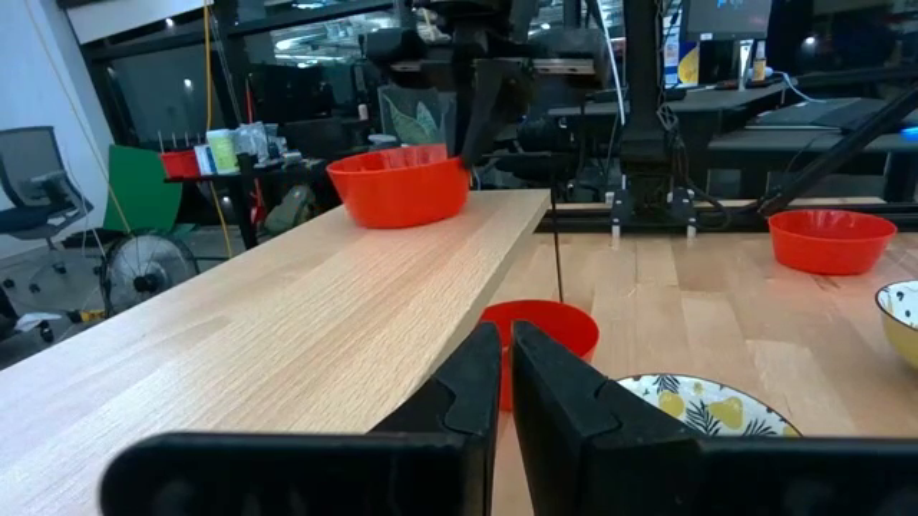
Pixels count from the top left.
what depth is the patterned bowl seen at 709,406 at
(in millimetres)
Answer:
292 millimeters
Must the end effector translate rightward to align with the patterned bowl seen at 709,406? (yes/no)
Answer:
yes
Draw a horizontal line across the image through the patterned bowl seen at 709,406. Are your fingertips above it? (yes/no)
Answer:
yes
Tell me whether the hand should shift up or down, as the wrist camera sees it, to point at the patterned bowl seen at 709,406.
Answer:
down
